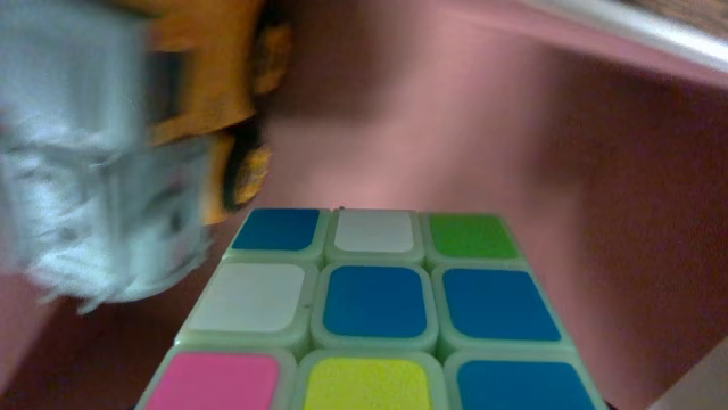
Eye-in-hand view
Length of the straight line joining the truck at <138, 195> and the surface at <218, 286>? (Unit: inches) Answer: 1.7 inches.
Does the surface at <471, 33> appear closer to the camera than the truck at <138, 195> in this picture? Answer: No.
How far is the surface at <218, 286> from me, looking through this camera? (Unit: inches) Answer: 2.7 inches.
